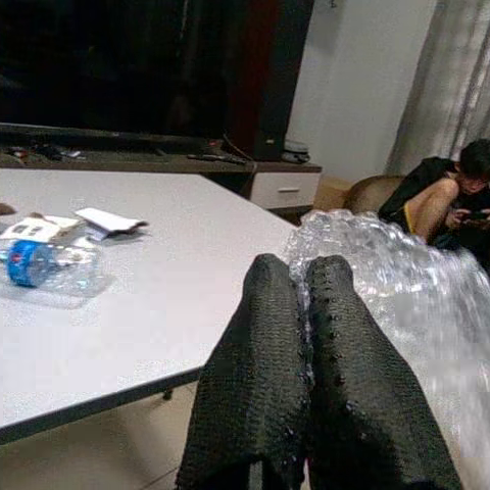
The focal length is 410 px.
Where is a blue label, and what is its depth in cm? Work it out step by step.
Position in the image: (22, 250)
Endpoints: (18, 285), (31, 241)
Apparent span = sqrt((31 - 18)**2 + (285 - 241)**2) = 46 px
True span ~ 4.9 cm
Depth = focal length * true span / apparent span = 410 * 4.9 / 46 = 43.7 cm
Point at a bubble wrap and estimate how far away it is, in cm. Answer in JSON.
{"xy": [431, 298], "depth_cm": 11.8}
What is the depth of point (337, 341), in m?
0.066
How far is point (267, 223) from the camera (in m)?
0.830
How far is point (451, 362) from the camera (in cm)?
11.4
